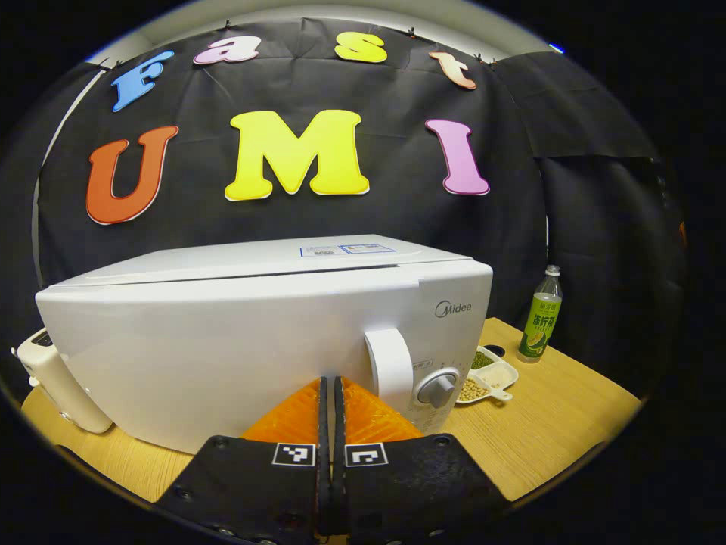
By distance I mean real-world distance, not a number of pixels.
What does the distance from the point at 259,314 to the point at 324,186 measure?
19.40 inches

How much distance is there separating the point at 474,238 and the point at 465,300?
563 millimetres

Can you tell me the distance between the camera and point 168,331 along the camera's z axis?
10.4cm

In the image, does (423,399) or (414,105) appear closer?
(423,399)

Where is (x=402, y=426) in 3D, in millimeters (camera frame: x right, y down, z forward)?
(20, 78, 87)

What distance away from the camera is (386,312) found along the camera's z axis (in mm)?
139

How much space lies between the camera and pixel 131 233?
0.374 meters

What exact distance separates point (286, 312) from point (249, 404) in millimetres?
86

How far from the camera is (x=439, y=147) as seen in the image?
60.0 cm

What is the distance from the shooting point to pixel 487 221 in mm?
633

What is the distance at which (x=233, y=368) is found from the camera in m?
0.120

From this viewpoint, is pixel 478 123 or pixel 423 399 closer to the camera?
pixel 423 399

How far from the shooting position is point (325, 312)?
128 millimetres

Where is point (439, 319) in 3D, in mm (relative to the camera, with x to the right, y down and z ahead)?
(51, 35, 152)

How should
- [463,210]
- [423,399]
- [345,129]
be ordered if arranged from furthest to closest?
[463,210] → [345,129] → [423,399]

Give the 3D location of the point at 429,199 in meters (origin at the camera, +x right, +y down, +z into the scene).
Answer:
(0.183, -0.223, 0.614)

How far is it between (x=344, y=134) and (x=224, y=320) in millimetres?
602

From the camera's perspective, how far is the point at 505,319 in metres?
0.652

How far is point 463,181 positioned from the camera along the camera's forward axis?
621 mm

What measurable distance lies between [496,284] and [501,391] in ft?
1.425

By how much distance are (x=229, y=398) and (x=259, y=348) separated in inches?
2.22

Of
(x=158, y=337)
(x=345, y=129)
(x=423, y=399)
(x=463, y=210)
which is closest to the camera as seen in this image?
(x=158, y=337)

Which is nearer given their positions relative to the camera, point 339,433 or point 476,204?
point 339,433
